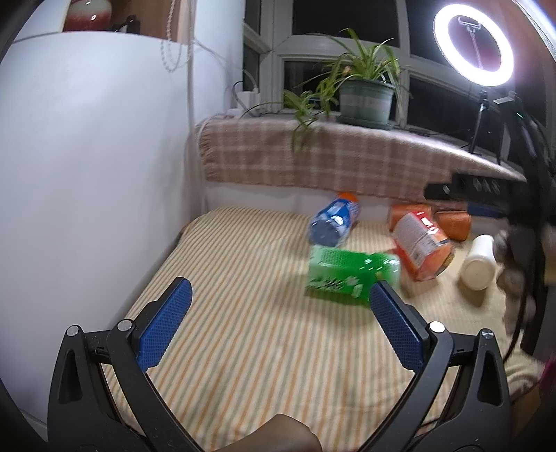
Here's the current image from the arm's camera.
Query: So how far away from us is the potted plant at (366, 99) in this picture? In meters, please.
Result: 0.403
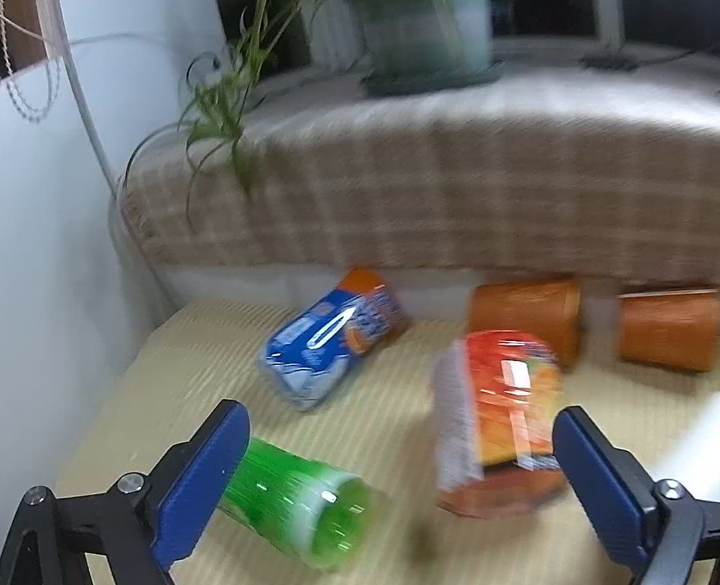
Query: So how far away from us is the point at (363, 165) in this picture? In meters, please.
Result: 0.291
